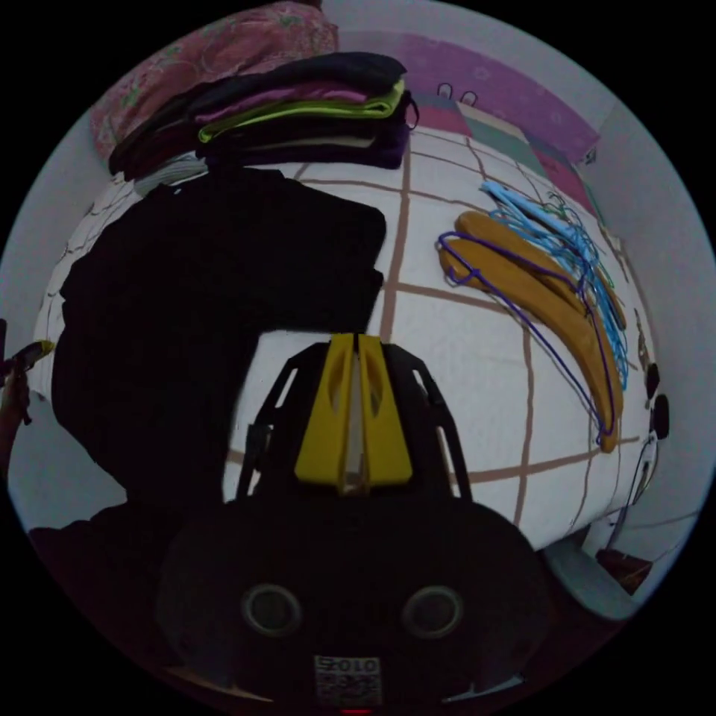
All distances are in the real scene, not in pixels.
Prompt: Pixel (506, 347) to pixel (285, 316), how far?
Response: About 32.1cm

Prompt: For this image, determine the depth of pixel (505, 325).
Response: About 28.1cm

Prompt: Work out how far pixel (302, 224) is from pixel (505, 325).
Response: About 36.0cm

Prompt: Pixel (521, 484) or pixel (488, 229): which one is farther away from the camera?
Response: Pixel (488, 229)

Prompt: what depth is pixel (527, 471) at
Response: About 22.8cm

